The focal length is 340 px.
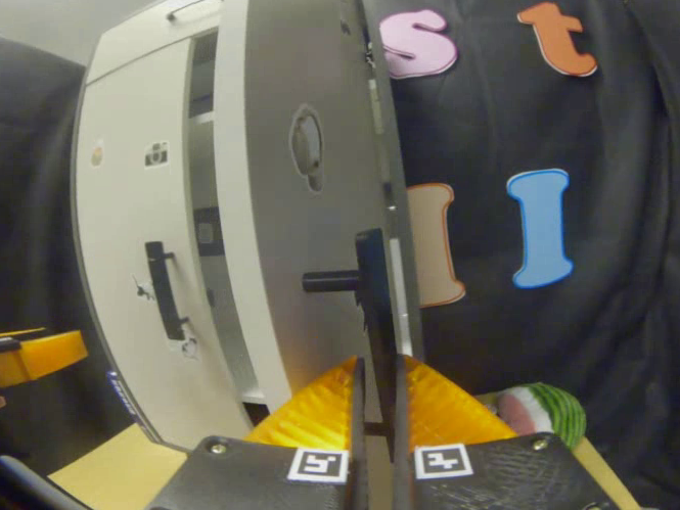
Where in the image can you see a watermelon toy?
(542, 415)

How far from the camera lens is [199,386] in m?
0.33

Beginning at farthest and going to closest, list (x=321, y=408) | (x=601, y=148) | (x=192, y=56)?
(x=601, y=148) > (x=192, y=56) > (x=321, y=408)

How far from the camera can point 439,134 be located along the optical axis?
51.1 cm

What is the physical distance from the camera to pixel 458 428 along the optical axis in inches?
3.34

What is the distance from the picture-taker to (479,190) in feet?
1.68

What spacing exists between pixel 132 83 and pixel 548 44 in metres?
0.72

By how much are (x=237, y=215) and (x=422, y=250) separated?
1.554 ft

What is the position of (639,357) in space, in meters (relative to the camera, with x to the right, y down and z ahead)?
(0.661, 0.294, 0.481)

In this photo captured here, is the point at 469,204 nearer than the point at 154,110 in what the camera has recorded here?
No

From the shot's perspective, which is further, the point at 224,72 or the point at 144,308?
the point at 144,308

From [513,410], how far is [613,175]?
0.53 meters

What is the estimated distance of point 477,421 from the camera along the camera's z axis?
86 mm

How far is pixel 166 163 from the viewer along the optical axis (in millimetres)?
291

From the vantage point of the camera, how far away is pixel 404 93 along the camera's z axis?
51.3 cm

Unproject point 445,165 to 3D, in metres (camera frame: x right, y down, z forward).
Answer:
(0.177, -0.172, 0.518)

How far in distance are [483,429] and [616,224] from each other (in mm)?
599

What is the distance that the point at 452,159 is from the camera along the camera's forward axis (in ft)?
1.68
